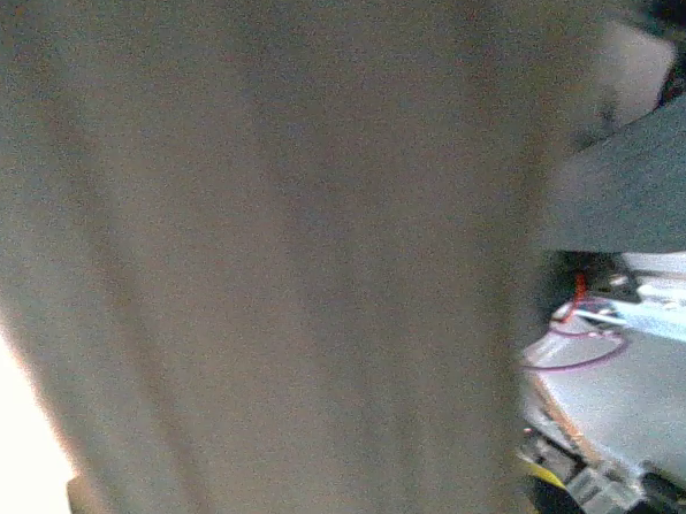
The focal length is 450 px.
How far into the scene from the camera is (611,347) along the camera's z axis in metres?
0.57

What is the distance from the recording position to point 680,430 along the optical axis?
1.831 feet

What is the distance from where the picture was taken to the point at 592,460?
35.30 inches

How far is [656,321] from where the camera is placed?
0.46 metres

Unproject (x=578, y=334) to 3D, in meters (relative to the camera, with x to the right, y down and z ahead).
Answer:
(0.329, 0.108, 0.621)

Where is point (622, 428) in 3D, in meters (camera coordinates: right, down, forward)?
(0.441, 0.271, 0.701)

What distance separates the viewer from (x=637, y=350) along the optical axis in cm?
52.7

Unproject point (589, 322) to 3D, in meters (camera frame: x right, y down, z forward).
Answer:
(0.319, 0.085, 0.575)

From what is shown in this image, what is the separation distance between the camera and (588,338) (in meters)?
0.60

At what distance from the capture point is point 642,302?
0.46 meters

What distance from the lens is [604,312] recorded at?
53.2 cm

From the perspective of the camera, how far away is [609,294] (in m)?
0.50
